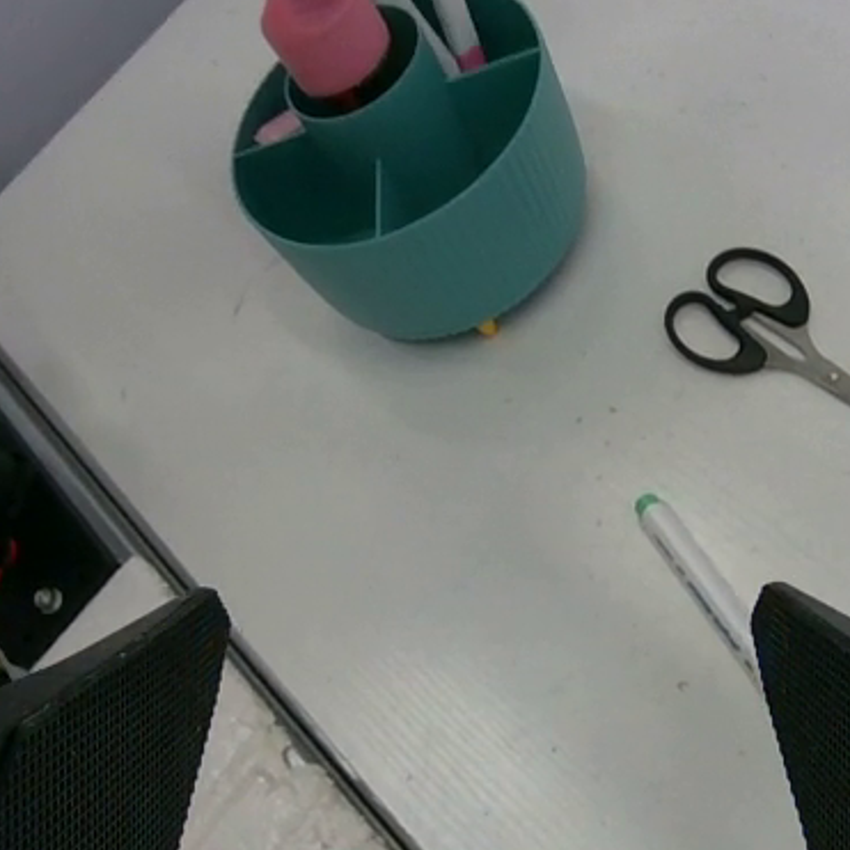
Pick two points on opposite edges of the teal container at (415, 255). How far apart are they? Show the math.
True span ≈ 13.3 cm
Edges: (278, 251), (562, 97)
Apparent span = √((562 − 278)² + (251 − 97)²) = 323 px
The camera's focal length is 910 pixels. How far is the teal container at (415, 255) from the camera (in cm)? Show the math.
Distance from the camera = focal length × true span ÷ apparent span = 910 × 13.3 ÷ 323 = 37.5 cm
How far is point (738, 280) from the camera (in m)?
0.397
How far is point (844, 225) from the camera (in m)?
0.391
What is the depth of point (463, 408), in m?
0.422
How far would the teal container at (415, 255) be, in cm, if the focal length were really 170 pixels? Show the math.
Distance from the camera = focal length × true span ÷ apparent span = 170 × 13.3 ÷ 323 = 7.0 cm
